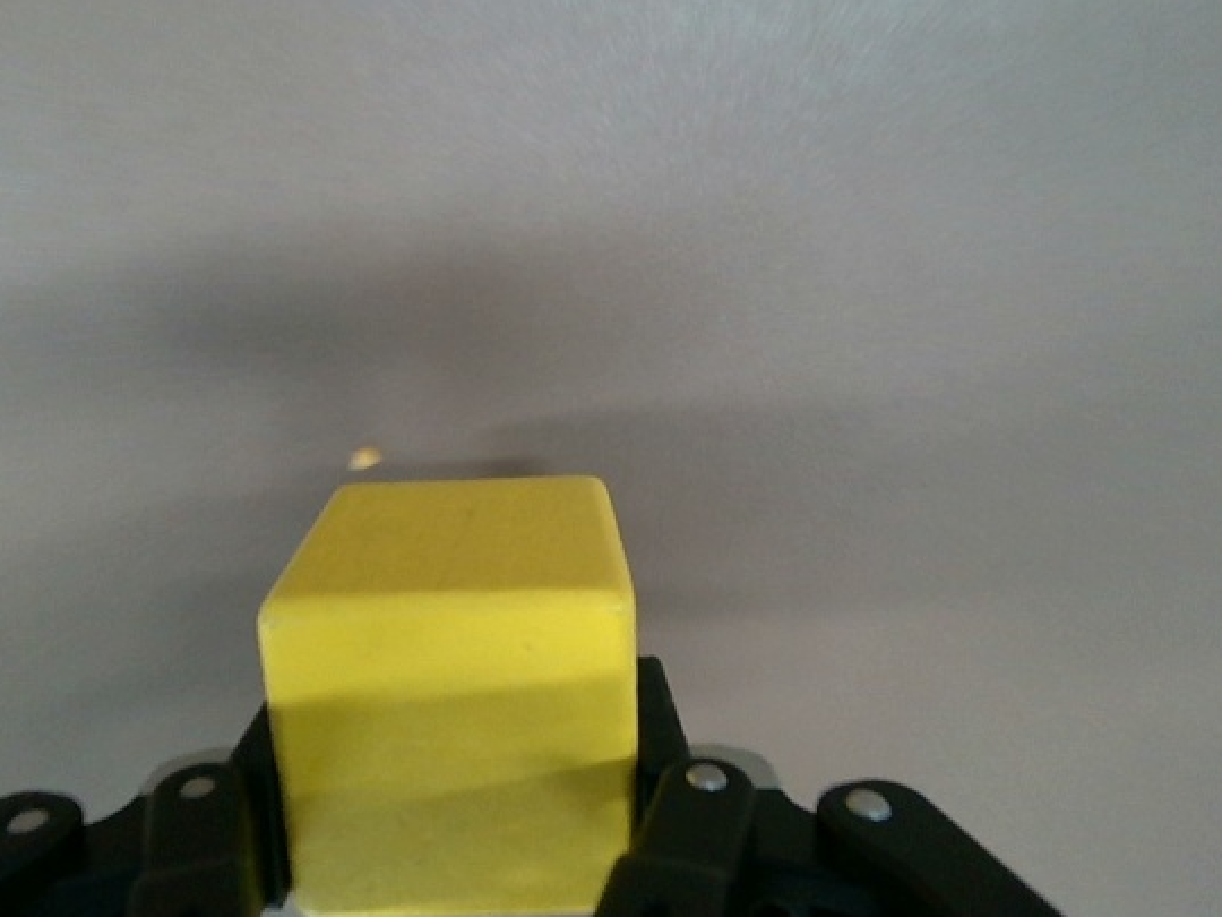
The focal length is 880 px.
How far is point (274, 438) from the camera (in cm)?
17.8
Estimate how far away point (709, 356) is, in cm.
17.3
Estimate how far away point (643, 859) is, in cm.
9.1
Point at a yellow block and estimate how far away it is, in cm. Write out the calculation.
Location: (449, 646)
Endpoints: (270, 704), (634, 693)
Apparent span = sqrt((634 - 270)^2 + (704 - 693)^2) = 364 px
Physical span ≈ 5.0 cm
Depth = focal length * physical span / apparent span = 880 * 5.0 / 364 = 12.1 cm
